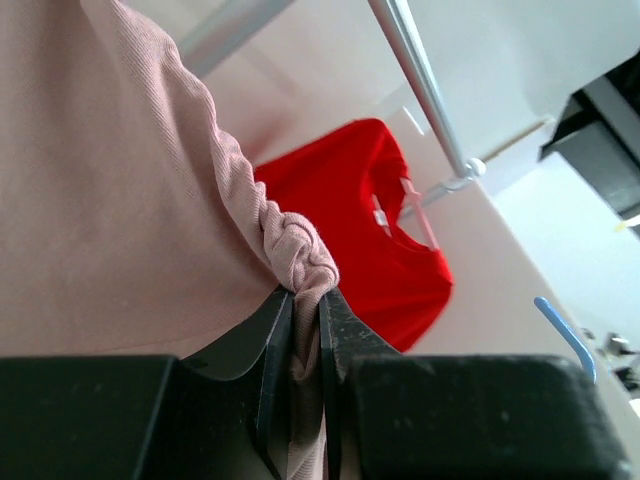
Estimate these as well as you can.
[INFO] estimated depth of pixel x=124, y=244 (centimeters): 15
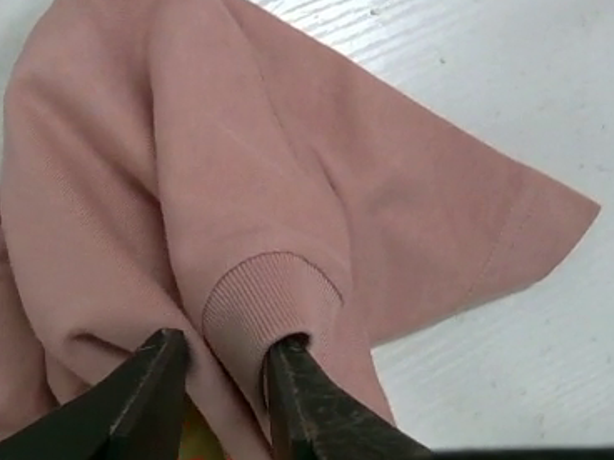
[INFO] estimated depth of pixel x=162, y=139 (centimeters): 16
